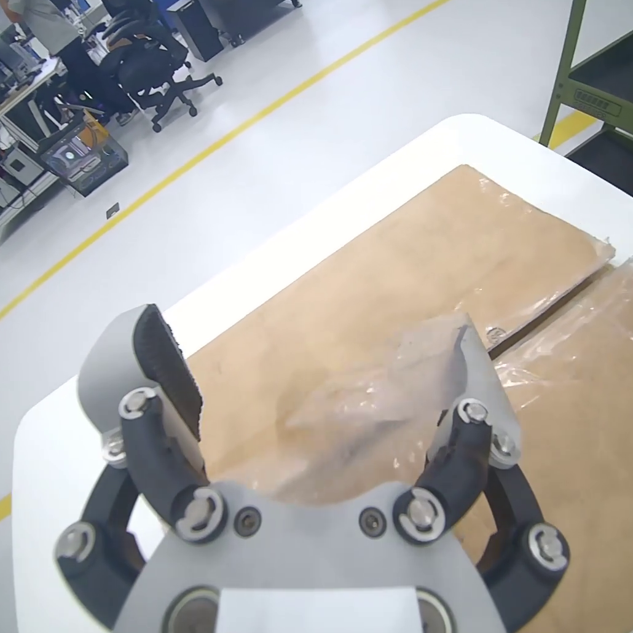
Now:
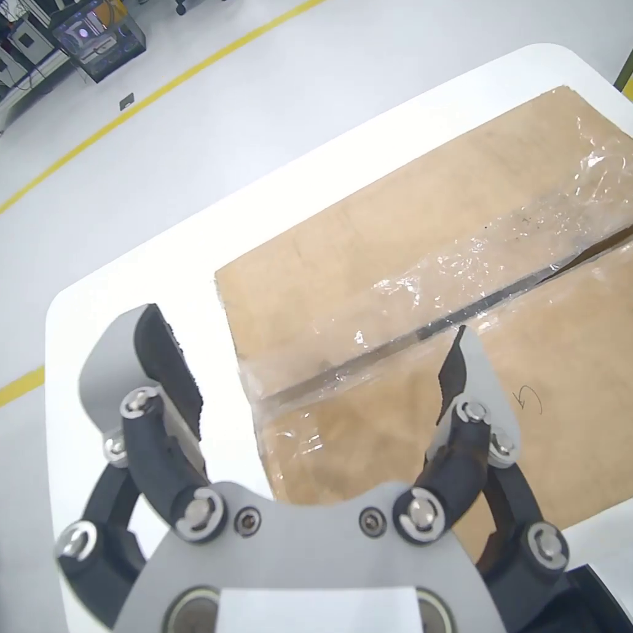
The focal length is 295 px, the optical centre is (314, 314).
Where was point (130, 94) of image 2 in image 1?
[116, 204]
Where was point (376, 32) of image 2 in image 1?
[326, 125]
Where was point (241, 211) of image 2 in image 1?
[200, 311]
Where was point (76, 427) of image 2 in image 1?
[41, 564]
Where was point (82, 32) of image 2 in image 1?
[68, 154]
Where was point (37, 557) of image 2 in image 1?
out of view
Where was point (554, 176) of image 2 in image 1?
[460, 263]
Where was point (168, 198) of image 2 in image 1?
[153, 293]
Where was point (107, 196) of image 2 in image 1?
[95, 298]
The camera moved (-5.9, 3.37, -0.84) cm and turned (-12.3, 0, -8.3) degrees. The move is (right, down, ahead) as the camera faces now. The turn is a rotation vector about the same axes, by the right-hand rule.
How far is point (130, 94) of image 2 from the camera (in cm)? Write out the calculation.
Match in image 1: (116, 204)
Lens distortion: too large to triangulate
Depth ≈ 181.2 cm
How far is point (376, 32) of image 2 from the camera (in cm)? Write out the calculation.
Match in image 1: (326, 125)
Lens distortion: too large to triangulate
Depth ≈ 136.1 cm
